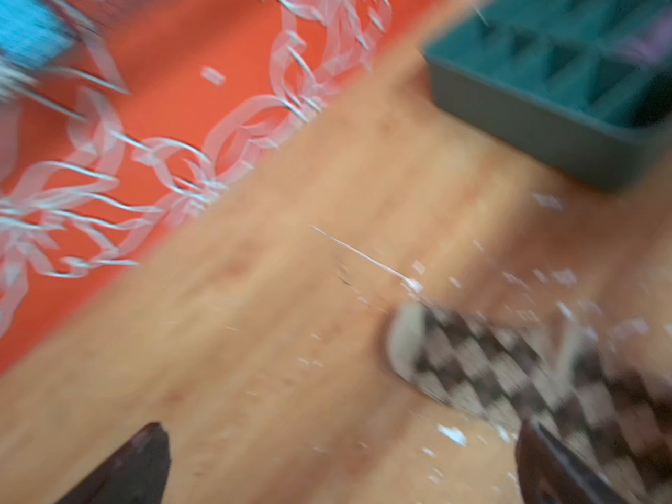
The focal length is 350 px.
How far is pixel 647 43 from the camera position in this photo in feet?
1.261

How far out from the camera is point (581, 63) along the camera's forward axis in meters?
0.403

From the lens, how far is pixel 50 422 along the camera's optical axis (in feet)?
1.453

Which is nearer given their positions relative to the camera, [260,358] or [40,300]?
[260,358]

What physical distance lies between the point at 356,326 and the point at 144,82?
422 mm

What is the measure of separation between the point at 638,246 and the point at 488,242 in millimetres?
131

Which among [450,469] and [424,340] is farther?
[424,340]

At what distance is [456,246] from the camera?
394mm

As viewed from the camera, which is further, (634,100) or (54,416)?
(54,416)

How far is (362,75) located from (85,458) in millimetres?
664

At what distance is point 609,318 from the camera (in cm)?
30.9

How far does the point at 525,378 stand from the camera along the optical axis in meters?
0.297

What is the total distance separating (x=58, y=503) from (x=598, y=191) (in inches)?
18.38

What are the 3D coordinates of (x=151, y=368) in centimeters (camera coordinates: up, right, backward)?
(-13.3, -22.7, -43.8)

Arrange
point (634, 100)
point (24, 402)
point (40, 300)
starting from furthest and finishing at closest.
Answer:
point (40, 300) → point (24, 402) → point (634, 100)

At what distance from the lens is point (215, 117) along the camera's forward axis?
56.1 centimetres

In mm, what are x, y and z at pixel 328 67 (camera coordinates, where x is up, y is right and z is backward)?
(322, -14, -647)

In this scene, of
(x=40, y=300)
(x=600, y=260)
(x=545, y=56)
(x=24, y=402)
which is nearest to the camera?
(x=600, y=260)

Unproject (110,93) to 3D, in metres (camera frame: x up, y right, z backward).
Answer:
(0.198, -0.300, -0.463)

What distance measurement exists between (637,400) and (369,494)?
0.221 metres

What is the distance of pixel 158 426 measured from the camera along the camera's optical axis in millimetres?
98

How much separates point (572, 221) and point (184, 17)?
0.540m

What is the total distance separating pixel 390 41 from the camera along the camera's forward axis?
68.1cm
